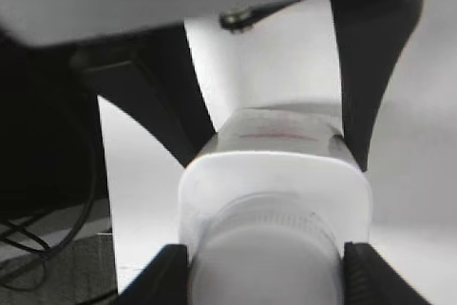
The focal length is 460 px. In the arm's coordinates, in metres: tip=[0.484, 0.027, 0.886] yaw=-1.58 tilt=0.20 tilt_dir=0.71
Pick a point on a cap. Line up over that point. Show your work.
Cap: at (265, 295)
Where the gripper would land: (267, 279)
Error right in the image ≈ 0.001 m
Error up in the image ≈ 0.001 m
Image right, in the arm's axes = (cos(yaw), sin(yaw)) = (cos(-1.58), sin(-1.58)) = (-0.009, -1.000)
Image up, in the arm's axes = (-sin(yaw), cos(yaw)) = (1.000, -0.009)
Move = error right × image right + error up × image up = 0.001 × (-0.009, -1.000) + 0.001 × (1.000, -0.009) = (0.001, -0.001) m
Target = tip + move = (0.484, 0.027) + (0.001, -0.001) = (0.485, 0.026) m
Length of the move = √(0.001² + (-0.001)²) = 0.001 m
Already lined up (within 0.02 m)? 0.001 < 0.02, so yes
